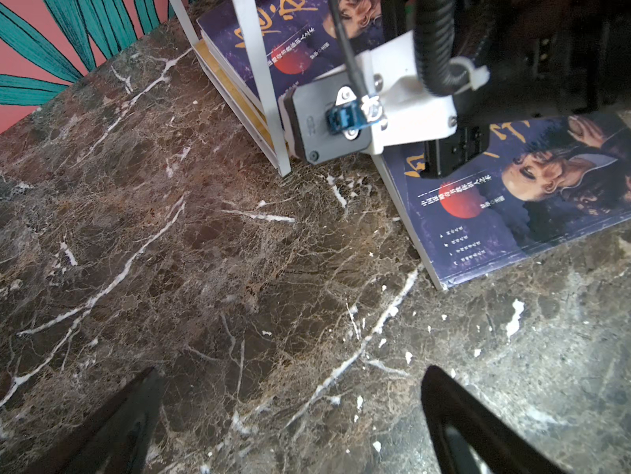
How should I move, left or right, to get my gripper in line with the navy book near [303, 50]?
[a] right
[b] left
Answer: a
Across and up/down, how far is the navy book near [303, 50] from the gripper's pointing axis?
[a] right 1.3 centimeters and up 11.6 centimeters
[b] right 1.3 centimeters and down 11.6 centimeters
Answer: a
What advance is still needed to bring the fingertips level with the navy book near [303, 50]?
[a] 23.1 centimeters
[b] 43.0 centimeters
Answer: a
